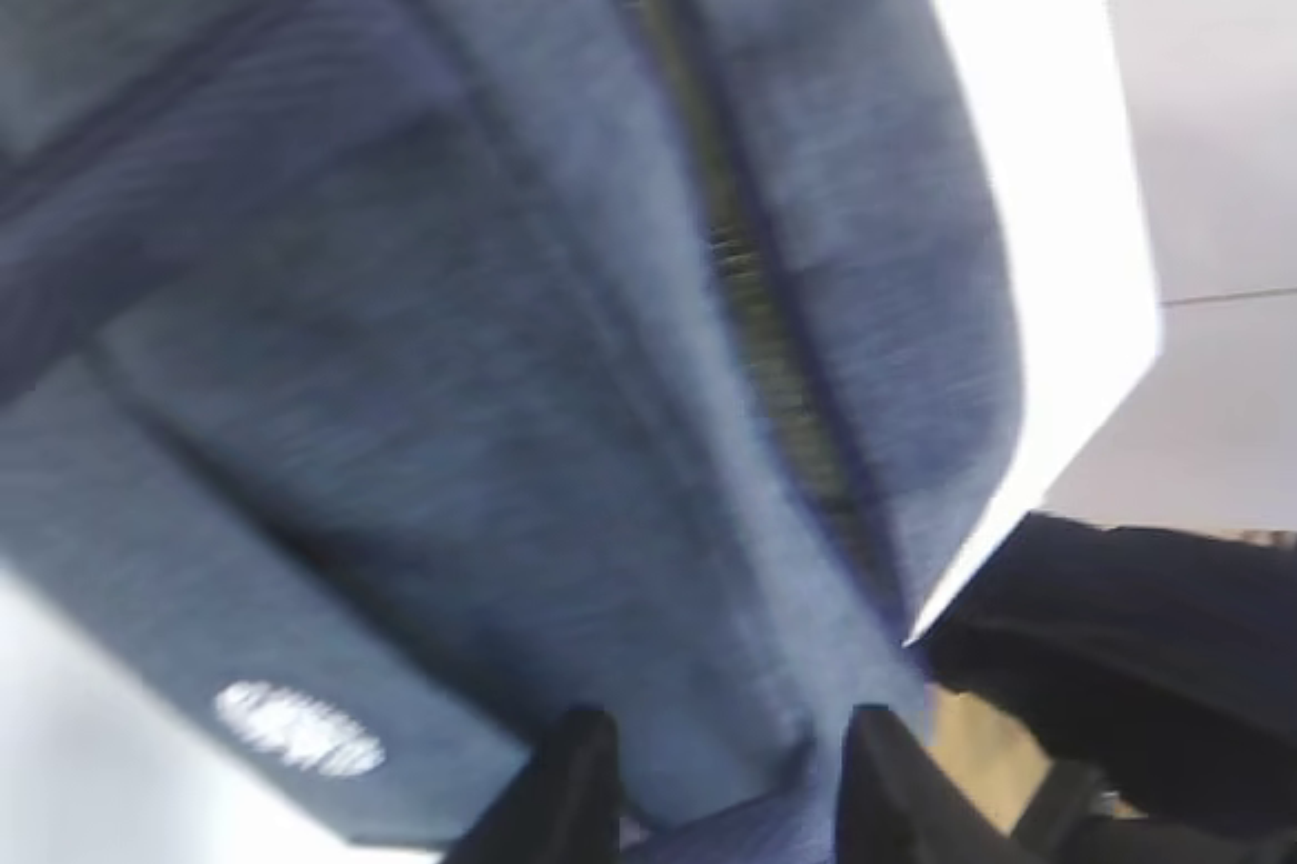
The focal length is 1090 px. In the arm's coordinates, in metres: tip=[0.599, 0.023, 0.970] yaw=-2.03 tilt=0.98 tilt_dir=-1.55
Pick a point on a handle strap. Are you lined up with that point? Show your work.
Handle strap: at (711, 856)
Going straight down, the gripper lands at: (10, 669)
Offset right in the picture ≈ 0.008 m
Offset up in the picture ≈ -0.007 m
Picture right, in the arm's axes = (cos(yaw), sin(yaw)) = (cos(-2.03), sin(-2.03)) = (-0.443, -0.896)
Picture up, in the arm's axes = (-sin(yaw), cos(yaw)) = (0.896, -0.443)
Move = offset right × picture right + offset up × picture up = 0.008 × (-0.443, -0.896) + (-0.007) × (0.896, -0.443) = (-0.010, -0.004) m
Goal = tip + move = (0.599, 0.023) + (-0.010, -0.004) = (0.589, 0.019) m
Length of the move = √((-0.010)² + (-0.004)²) = 0.011 m
Lined up (within 0.02 m)? 0.011 < 0.02, so yes
